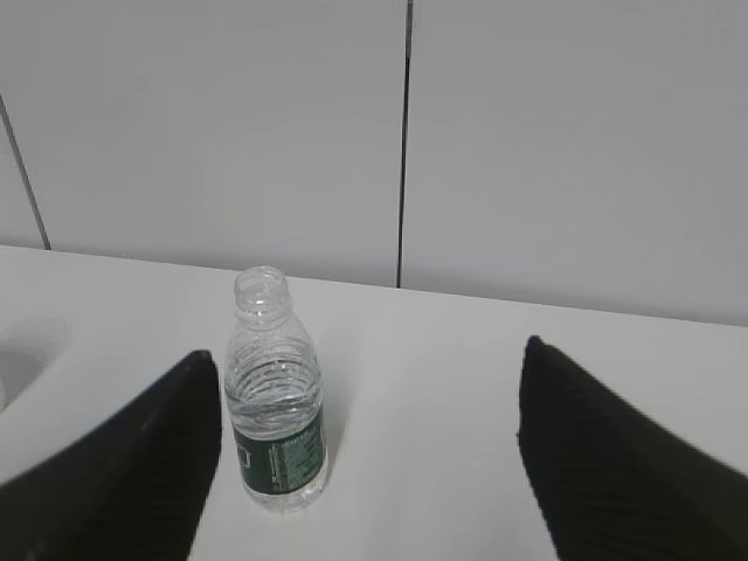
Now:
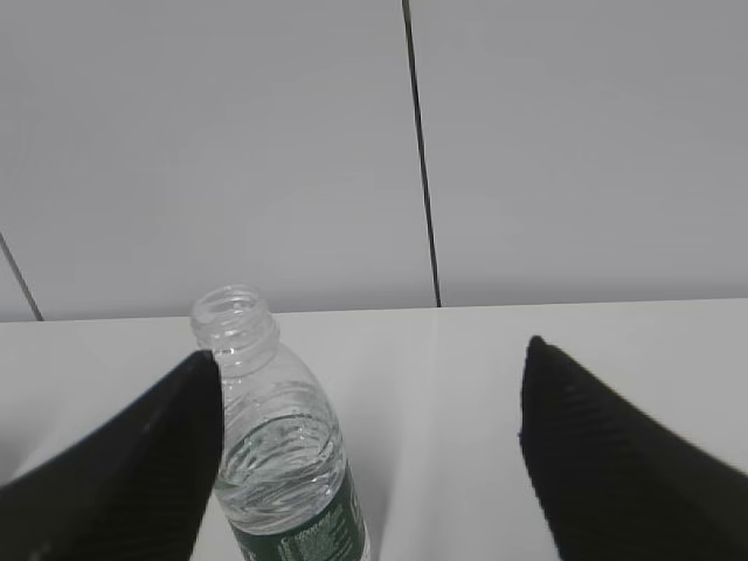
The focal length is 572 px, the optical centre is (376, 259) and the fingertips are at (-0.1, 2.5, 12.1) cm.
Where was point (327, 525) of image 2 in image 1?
[304, 439]
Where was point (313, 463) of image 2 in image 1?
[300, 396]
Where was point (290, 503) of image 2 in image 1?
[281, 420]
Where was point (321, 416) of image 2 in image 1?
[309, 365]
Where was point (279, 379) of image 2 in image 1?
[286, 335]
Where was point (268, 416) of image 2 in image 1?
[272, 358]
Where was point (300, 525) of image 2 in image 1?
[287, 437]
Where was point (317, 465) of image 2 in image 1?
[303, 398]
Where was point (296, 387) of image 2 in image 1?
[296, 342]
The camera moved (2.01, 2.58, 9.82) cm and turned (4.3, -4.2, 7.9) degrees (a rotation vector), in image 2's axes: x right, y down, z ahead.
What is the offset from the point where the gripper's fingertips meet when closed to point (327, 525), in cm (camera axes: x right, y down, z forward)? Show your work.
In image 1: (304, 439)
Lens distortion: small
With the camera's turn undone = (304, 439) rotated by (-4.3, 4.2, -7.9) degrees = (374, 492)
Shift in x = 374 - 327 = 47 px
Pixels from centre = 374 - 376 = -2 px
Depth = (focal length * move right - pixels from centre * move ahead) / shift = (572 * 2.01 - (-2) * 9.82) / 47 = (1149.72 - (-19.64)) / 47 = 1169.36 / 47 = 24.9 cm
Right of the camera = (x - centre x) * depth / focal length = (327 - 376) * 24.9 / 572 = -2.1 cm
Down from the camera = (y - centre y) * depth / focal length = (525 - 259) * 24.9 / 572 = 11.6 cm
Offset = (right, down, depth) - fingertips = (-2.1, 11.6, 24.9) - (-0.1, 2.5, 12.1) = (-2.0, 9.1, 12.8) cm
Would the fingertips close on that exact spot? no
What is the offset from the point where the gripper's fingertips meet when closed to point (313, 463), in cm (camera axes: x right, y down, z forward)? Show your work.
In image 1: (300, 396)
Lens distortion: small
With the camera's turn undone = (300, 396) rotated by (-4.3, 4.2, -7.9) degrees = (364, 448)
Shift in x = 364 - 313 = 51 px
Pixels from centre = 364 - 376 = -12 px
Depth = (focal length * move right - pixels from centre * move ahead) / shift = (572 * 2.01 - (-12) * 9.82) / 51 = (1149.72 - (-117.84)) / 51 = 1267.56 / 51 = 24.9 cm
Right of the camera = (x - centre x) * depth / focal length = (313 - 376) * 24.9 / 572 = -2.7 cm
Down from the camera = (y - centre y) * depth / focal length = (463 - 259) * 24.9 / 572 = 8.9 cm
Offset = (right, down, depth) - fingertips = (-2.7, 8.9, 24.9) - (-0.1, 2.5, 12.1) = (-2.6, 6.4, 12.8) cm
Would the fingertips close on that exact spot? no
